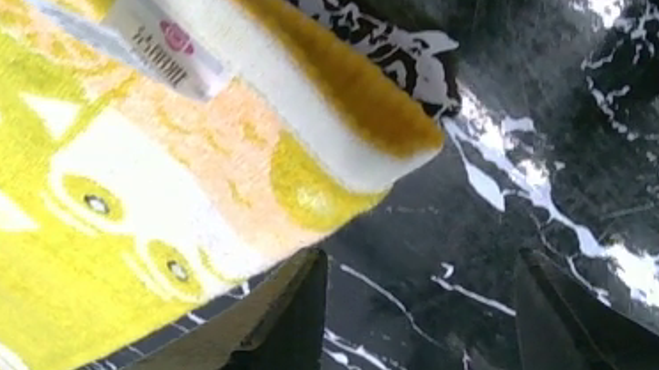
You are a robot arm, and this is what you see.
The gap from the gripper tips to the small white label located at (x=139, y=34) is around 7.9 cm.
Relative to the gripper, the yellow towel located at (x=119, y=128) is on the left.
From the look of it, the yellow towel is 19.6 cm from the camera.
